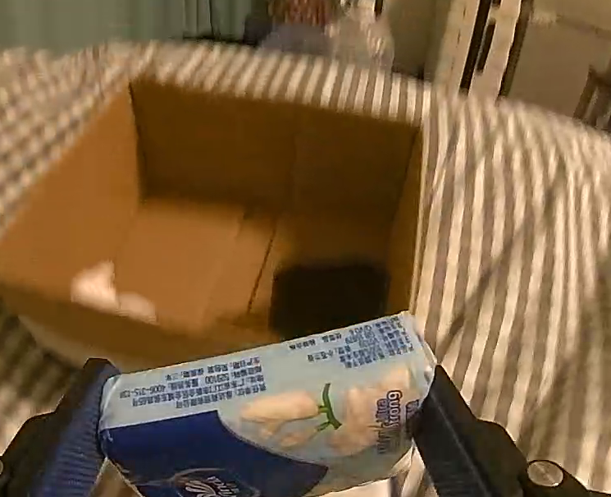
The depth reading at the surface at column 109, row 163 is 0.342 metres.
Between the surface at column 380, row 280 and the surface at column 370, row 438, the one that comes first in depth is the surface at column 370, row 438.
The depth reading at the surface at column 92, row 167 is 0.320 metres.
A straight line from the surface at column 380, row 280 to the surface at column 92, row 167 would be 0.207 metres long.
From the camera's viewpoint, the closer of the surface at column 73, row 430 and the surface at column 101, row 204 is the surface at column 73, row 430.
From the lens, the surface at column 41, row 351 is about 0.311 metres away.
